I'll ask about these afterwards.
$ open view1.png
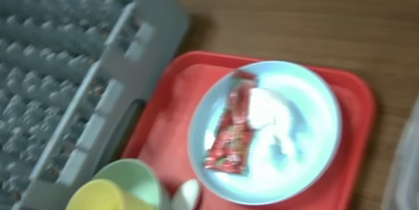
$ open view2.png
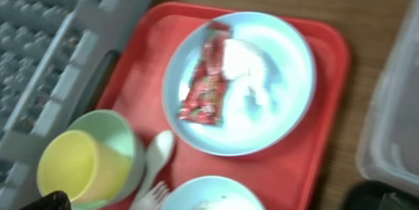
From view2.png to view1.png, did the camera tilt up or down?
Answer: Up.
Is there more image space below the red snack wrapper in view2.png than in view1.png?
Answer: Yes.
